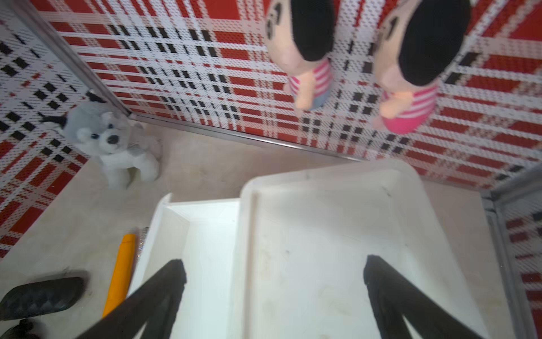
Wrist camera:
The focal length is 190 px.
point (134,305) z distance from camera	65 mm
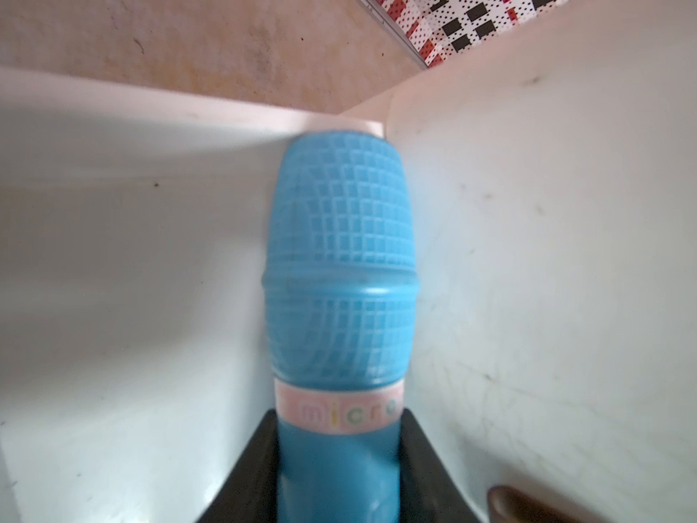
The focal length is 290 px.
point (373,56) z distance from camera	341 mm
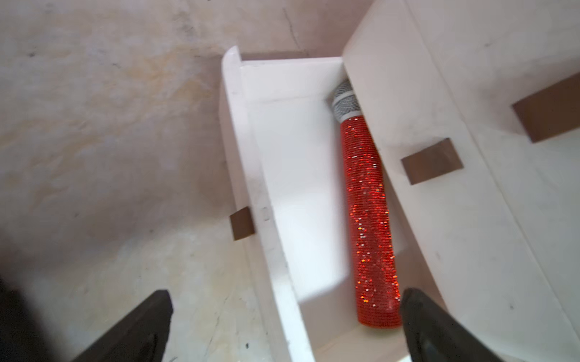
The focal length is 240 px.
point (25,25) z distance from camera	220 mm
